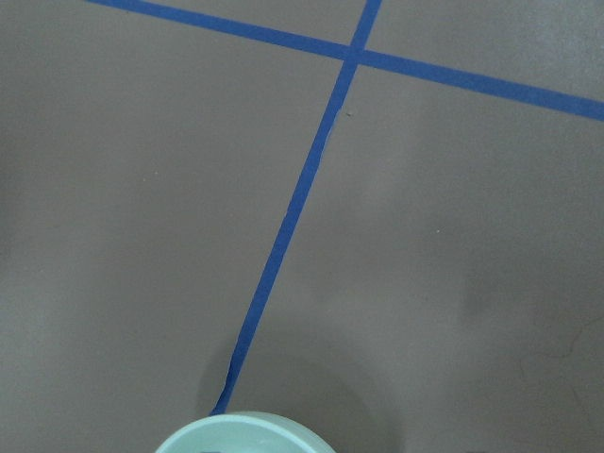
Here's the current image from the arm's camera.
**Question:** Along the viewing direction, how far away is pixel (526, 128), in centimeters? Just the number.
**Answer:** 24.8

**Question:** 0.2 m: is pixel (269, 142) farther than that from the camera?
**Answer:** yes

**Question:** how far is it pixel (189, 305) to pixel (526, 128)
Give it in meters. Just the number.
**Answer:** 0.243

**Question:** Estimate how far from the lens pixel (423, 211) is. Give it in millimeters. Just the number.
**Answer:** 262

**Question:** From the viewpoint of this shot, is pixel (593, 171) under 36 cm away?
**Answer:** yes

